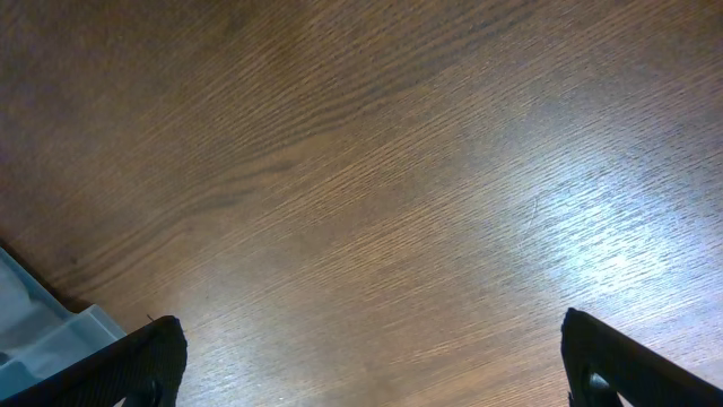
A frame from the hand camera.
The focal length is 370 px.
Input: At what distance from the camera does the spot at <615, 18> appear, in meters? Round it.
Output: about 0.20 meters
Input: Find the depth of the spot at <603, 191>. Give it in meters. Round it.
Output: about 0.23 meters
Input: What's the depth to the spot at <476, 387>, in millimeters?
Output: about 304 millimeters
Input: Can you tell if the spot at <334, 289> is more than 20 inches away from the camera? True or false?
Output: false
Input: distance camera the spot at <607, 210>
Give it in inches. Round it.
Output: about 9 inches
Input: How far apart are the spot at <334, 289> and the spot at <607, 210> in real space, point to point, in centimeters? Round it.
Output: about 20 centimeters
